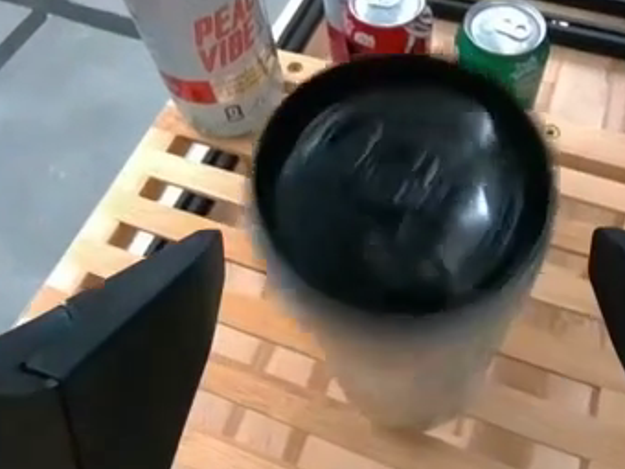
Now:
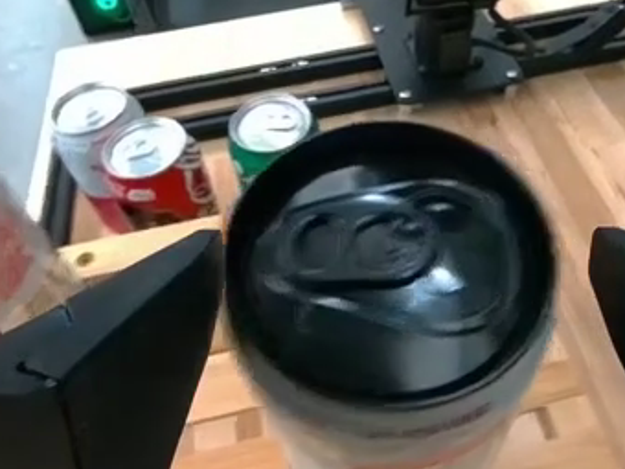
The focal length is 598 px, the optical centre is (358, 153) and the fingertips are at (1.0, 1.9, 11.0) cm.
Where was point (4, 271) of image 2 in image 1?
[230, 42]
